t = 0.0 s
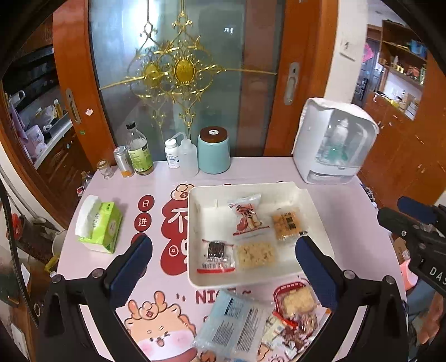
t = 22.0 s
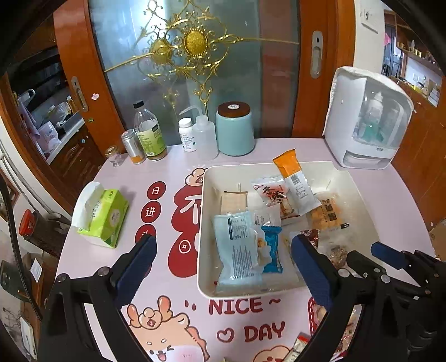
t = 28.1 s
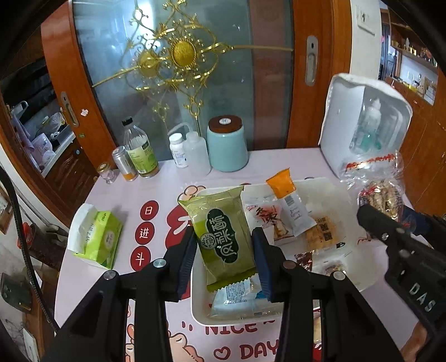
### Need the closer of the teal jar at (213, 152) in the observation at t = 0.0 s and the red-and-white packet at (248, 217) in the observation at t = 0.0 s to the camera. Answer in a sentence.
In the comparison between the teal jar at (213, 152) in the observation at t = 0.0 s and the red-and-white packet at (248, 217) in the observation at t = 0.0 s, the closer to the camera is the red-and-white packet.

